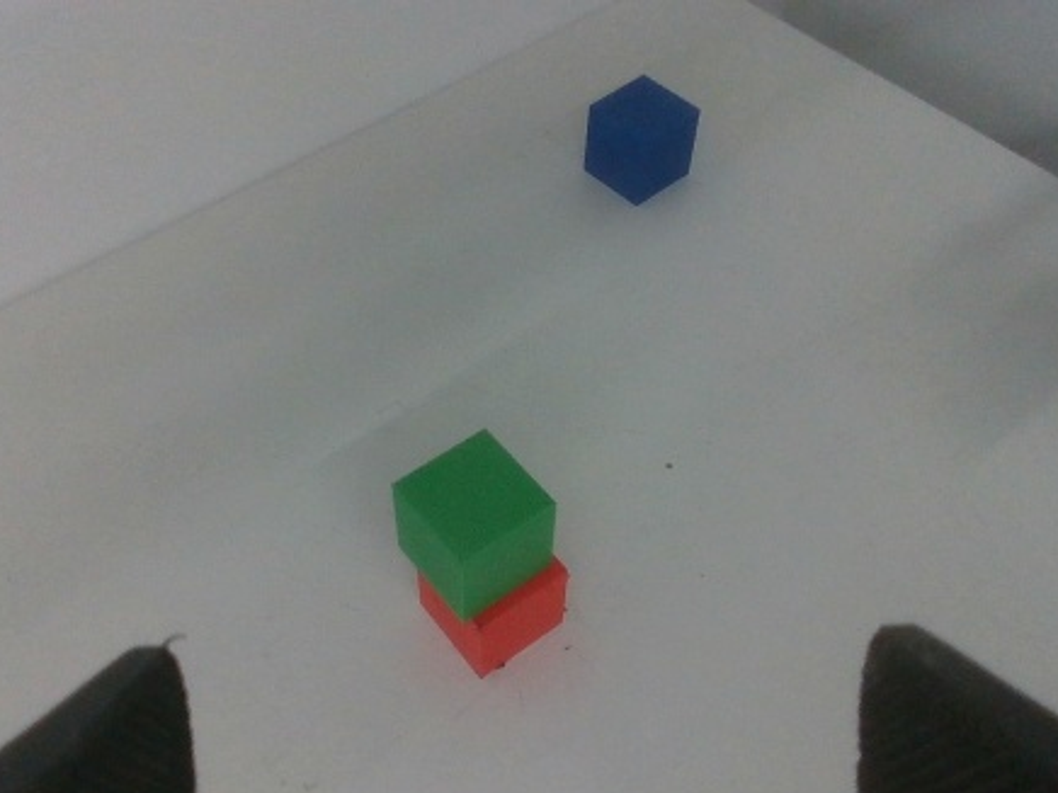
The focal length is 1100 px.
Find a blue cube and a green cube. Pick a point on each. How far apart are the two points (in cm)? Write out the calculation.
Blue cube: at (641, 129), depth ~ 67.6 cm
Green cube: at (474, 508), depth ~ 44.5 cm
Difference in the image plane ~ 24.0 cm
Depth difference = 67.6 - 44.5 = 23.1 cm
Straight-line distance = sqrt(difference in the image plane**2 + depth difference**2) = sqrt(24.0**2 + 23.1**2) = 33.3 cm
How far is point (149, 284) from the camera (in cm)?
67.4
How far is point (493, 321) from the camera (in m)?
0.65
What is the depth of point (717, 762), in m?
0.49
